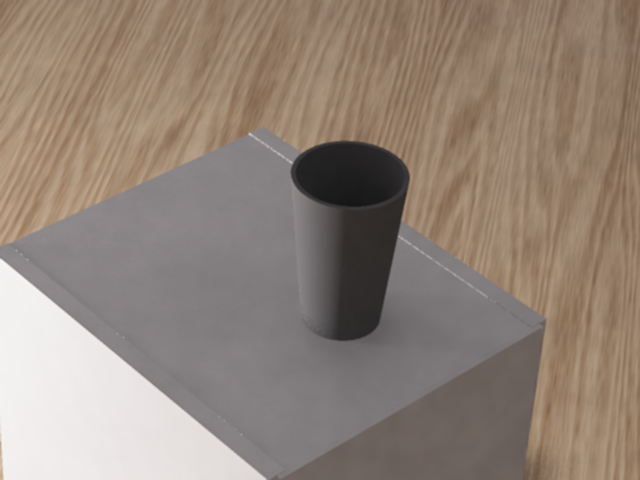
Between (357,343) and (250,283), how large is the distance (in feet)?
0.292

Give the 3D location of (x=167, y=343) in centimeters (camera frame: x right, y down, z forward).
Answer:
(-9.5, 6.4, 129.2)

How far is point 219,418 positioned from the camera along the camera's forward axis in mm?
1238

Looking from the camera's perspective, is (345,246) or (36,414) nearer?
(345,246)

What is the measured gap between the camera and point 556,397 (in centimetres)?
214.2

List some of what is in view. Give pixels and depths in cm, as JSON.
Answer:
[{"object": "cup", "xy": [346, 236], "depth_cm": 124.2}]

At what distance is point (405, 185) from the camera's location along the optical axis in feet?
4.100

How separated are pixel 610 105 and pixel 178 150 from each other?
54.8cm

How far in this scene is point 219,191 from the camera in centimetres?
142.4

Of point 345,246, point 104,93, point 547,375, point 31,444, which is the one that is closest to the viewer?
point 345,246

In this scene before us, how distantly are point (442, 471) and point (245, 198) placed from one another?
9.35 inches

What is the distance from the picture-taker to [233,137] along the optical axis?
8.177 ft

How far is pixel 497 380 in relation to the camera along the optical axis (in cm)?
131.7

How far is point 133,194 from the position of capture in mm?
1416

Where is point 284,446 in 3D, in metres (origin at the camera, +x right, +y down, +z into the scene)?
(-0.021, 0.122, 1.222)

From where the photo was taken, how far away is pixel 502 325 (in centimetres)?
132.2

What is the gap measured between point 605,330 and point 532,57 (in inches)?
21.65

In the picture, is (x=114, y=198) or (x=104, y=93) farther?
(x=104, y=93)
